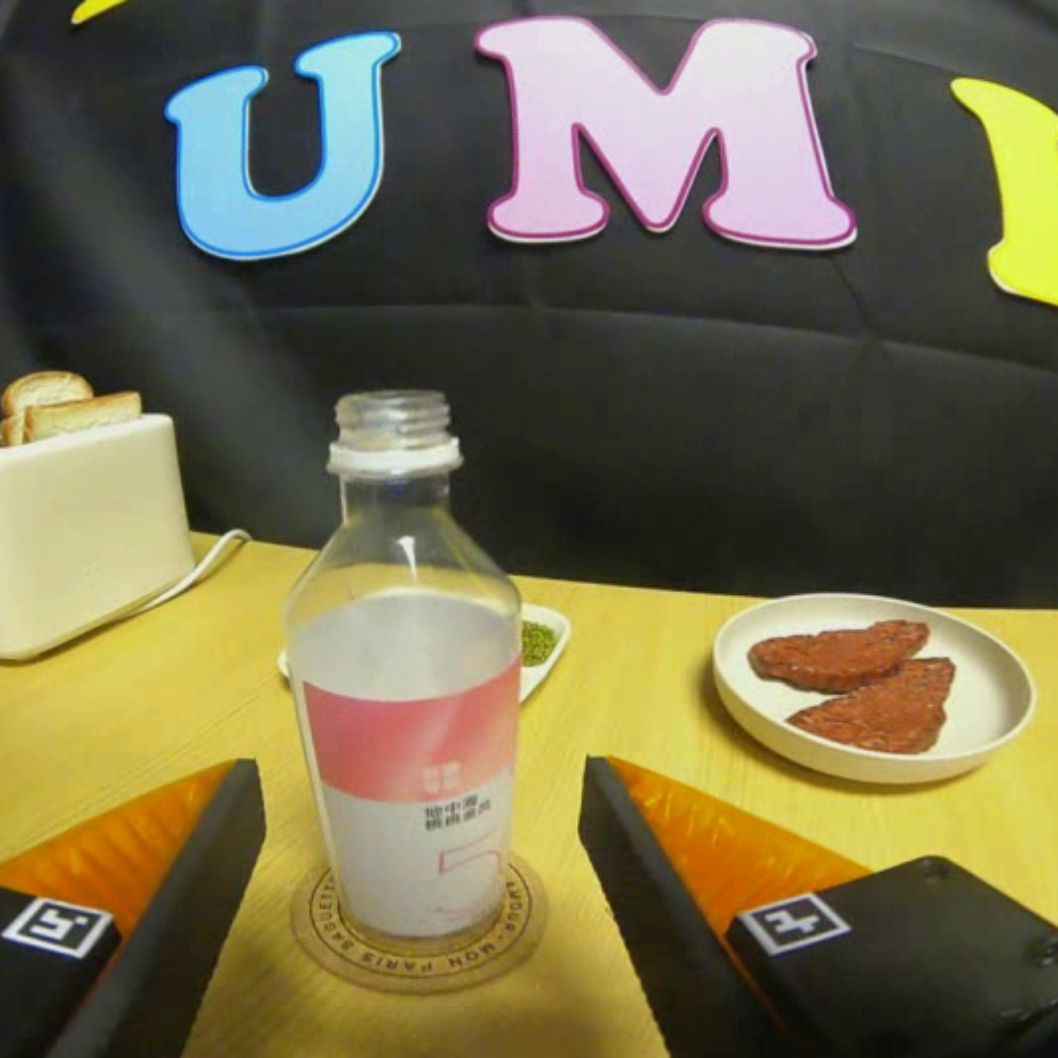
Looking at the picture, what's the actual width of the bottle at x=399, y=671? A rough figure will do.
Approx. 51 mm
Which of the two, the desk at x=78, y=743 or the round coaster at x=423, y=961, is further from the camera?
The desk
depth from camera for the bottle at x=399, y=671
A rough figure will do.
Approx. 123 mm
